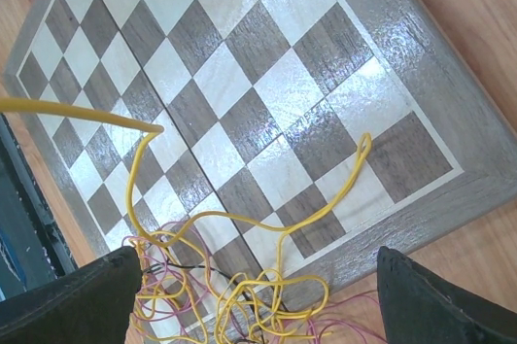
Q1. Is the chessboard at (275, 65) less than 50 millimeters away from the gripper tips or not?
A1. no

